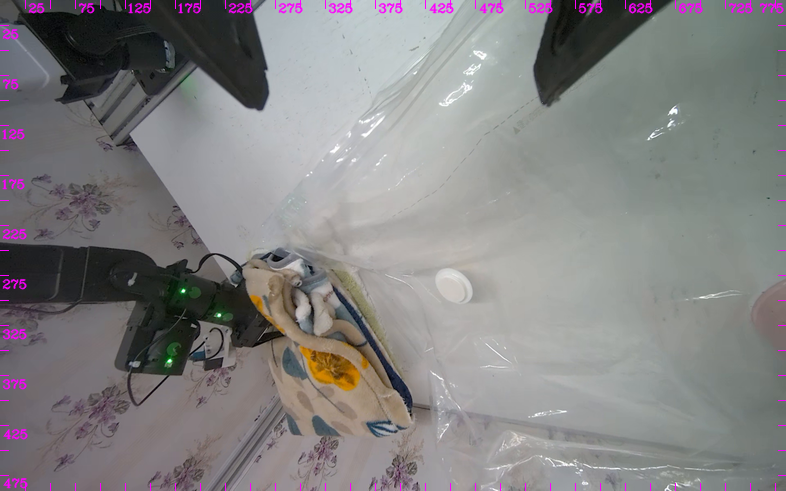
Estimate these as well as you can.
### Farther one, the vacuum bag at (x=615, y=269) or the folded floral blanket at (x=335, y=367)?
folded floral blanket

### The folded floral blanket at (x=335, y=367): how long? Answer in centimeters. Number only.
35.6

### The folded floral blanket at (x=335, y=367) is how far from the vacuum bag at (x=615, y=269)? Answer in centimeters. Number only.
42.5

